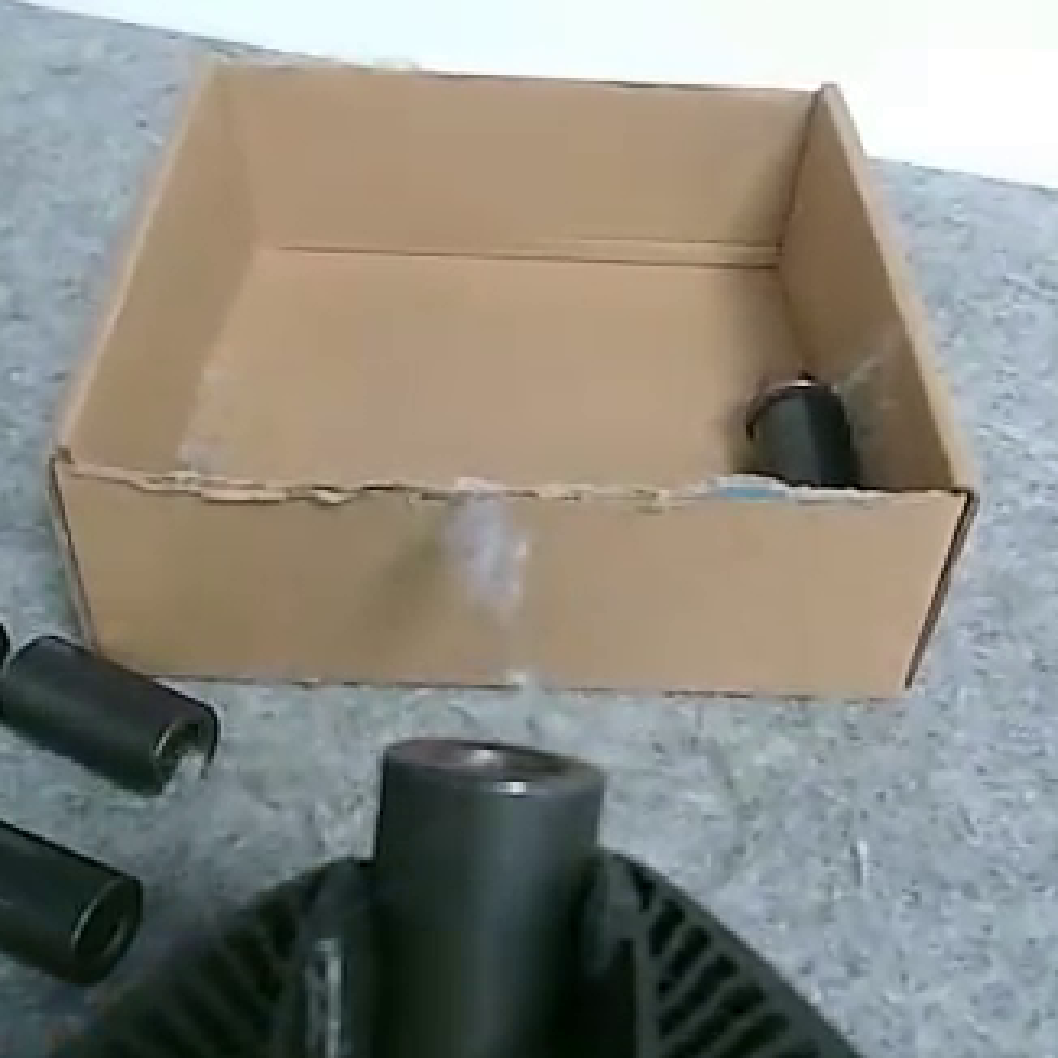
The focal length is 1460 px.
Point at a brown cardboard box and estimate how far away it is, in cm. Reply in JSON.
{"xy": [436, 342], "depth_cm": 35.0}
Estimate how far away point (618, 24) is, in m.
0.436
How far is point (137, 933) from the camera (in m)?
0.230
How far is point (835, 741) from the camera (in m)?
0.266
